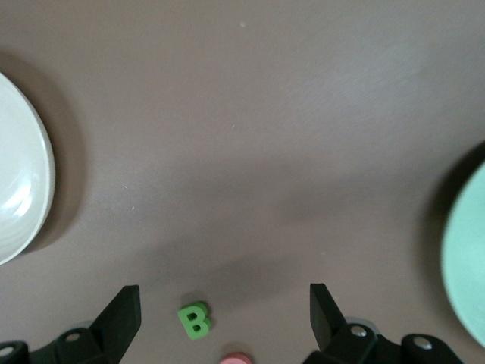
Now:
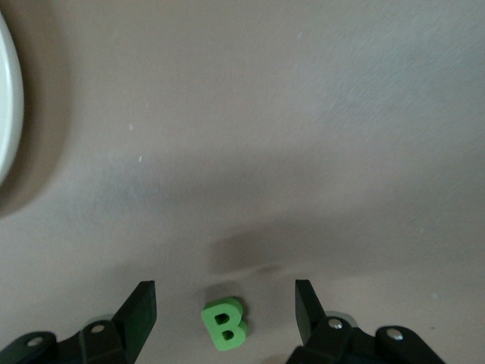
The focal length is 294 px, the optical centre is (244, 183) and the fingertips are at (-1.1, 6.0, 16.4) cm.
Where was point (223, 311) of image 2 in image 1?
[193, 311]
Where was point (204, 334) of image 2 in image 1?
[180, 327]
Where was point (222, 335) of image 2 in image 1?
[192, 328]
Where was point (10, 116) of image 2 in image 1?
[48, 171]
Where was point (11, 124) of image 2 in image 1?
[49, 176]
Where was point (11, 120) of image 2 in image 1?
[49, 173]
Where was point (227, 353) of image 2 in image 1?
[196, 341]
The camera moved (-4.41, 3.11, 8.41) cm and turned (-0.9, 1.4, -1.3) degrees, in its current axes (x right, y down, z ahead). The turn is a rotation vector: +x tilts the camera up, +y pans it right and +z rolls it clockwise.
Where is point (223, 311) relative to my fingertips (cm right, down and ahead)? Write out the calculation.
Same point in image 1: (193, 311)
Lens distortion: small
Corrected for the turn = (193, 311) rotated by (0.9, -1.4, 1.3) degrees = (183, 305)
Shift in x = 183 − 223 = -40 px
Pixels from centre = 183 − 244 = -61 px
Depth = (focal length × move right − pixels from centre × move ahead) / shift = (294 × (-4.41) − (-61) × 8.41) / (-40) = (-1296.54 − (-513.01)) / (-40) = -783.53 / (-40) = 19.6 cm
Right of the camera = (x − centre x) × depth / focal length = (223 − 244) × 19.6 / 294 = -1.4 cm
Down from the camera = (y − centre y) × depth / focal length = (311 − 183) × 19.6 / 294 = 8.5 cm
From the fingertips = (right, down, depth) − fingertips = (-1.4, 8.5, 19.6) − (-1.1, 6.0, 16.4) = (-0.3, 2.5, 3.2) cm
Between the fingers? no
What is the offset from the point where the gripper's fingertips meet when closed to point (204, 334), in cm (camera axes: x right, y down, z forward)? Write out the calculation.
Same point in image 1: (180, 327)
Lens distortion: small
Corrected for the turn = (180, 327) rotated by (0.9, -1.4, 1.3) degrees = (170, 321)
Shift in x = 170 − 204 = -34 px
Pixels from centre = 170 − 244 = -74 px
Depth = (focal length × move right − pixels from centre × move ahead) / shift = (294 × (-4.41) − (-74) × 8.41) / (-34) = (-1296.54 − (-622.34)) / (-34) = -674.2 / (-34) = 19.8 cm
Right of the camera = (x − centre x) × depth / focal length = (204 − 244) × 19.8 / 294 = -2.7 cm
Down from the camera = (y − centre y) × depth / focal length = (334 − 183) × 19.8 / 294 = 10.2 cm
From the fingertips = (right, down, depth) − fingertips = (-2.7, 10.2, 19.8) − (-1.1, 6.0, 16.4) = (-1.6, 4.2, 3.4) cm
Between the fingers? no
